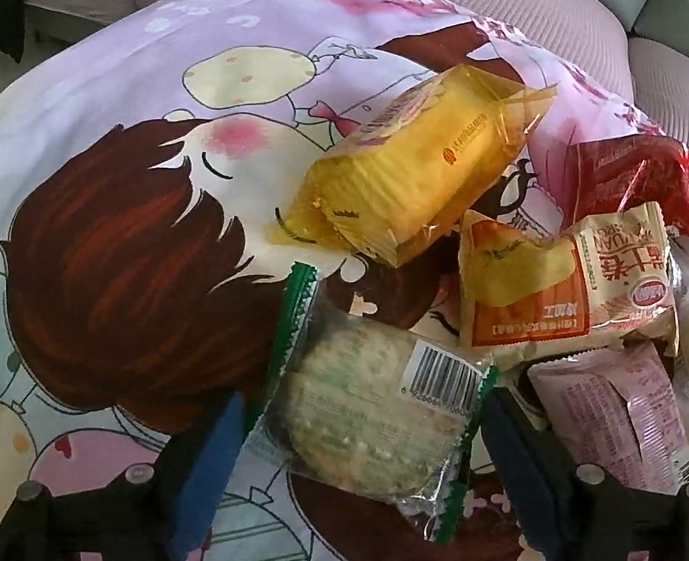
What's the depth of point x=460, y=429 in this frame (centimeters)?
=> 9.9 centimeters
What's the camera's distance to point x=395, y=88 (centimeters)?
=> 19.5 centimeters
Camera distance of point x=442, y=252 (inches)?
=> 6.3 inches
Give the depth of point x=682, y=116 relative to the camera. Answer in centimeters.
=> 33.2 centimeters
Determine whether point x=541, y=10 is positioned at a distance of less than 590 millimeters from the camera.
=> yes
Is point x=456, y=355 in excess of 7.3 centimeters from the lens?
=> yes
